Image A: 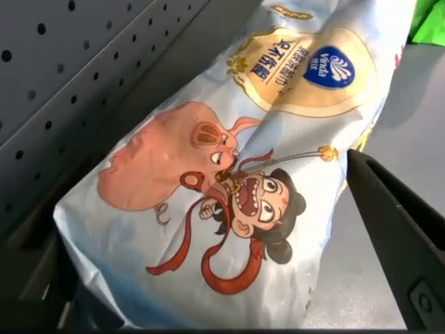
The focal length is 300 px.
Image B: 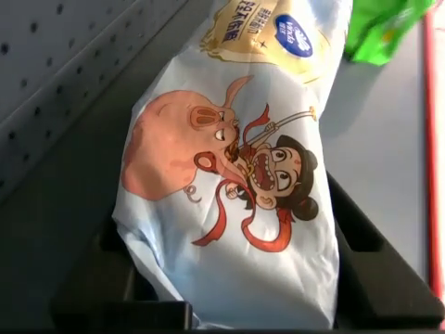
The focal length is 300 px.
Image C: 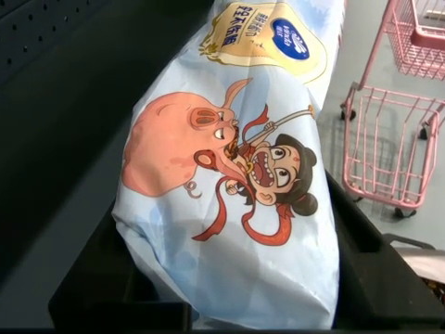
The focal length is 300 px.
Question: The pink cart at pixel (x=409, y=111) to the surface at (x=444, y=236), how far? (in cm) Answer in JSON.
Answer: {"value_cm": 75.1}

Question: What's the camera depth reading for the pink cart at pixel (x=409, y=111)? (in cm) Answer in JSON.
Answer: {"value_cm": 175.3}

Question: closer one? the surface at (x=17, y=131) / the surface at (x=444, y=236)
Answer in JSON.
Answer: {"value": "surface at (x=17, y=131)"}

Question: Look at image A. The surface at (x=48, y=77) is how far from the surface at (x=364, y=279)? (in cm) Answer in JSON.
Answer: {"value_cm": 21.6}

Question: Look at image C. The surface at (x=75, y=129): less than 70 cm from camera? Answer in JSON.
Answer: {"value": true}

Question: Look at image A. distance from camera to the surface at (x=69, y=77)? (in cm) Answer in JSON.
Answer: {"value_cm": 19.3}

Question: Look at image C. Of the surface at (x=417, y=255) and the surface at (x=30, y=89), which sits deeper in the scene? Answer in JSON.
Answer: {"value": "surface at (x=417, y=255)"}

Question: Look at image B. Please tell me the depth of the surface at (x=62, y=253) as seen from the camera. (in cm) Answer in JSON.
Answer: {"value_cm": 19.8}

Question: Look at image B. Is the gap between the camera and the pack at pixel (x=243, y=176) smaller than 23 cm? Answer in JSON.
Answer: {"value": true}

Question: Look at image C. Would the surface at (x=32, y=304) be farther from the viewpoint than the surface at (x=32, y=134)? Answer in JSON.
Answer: {"value": false}

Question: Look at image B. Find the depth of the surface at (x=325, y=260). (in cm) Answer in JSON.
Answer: {"value_cm": 8.9}

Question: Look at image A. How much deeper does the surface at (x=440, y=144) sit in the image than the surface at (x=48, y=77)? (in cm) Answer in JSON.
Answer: {"value_cm": 5.1}

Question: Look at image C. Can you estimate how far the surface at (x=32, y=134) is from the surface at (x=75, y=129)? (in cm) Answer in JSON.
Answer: {"value_cm": 3.8}

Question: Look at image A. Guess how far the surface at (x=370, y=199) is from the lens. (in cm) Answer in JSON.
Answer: {"value_cm": 11.0}

